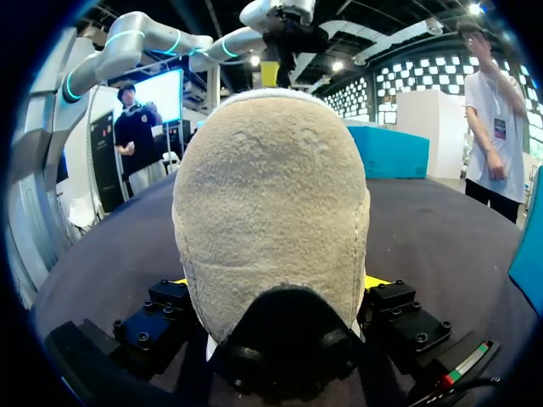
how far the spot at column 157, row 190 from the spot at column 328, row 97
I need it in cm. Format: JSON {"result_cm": 739.3}
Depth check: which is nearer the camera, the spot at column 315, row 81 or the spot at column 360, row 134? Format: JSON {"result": "spot at column 360, row 134"}
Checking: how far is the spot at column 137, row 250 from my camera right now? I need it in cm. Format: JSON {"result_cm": 16.6}
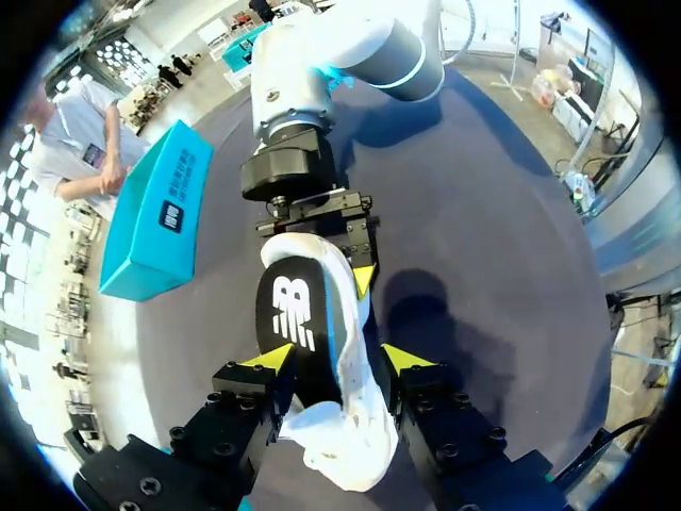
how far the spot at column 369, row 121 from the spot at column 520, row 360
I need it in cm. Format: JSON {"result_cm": 41.6}
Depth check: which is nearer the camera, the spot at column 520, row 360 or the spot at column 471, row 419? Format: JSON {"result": "spot at column 471, row 419"}
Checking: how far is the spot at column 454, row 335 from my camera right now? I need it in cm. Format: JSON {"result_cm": 21.3}
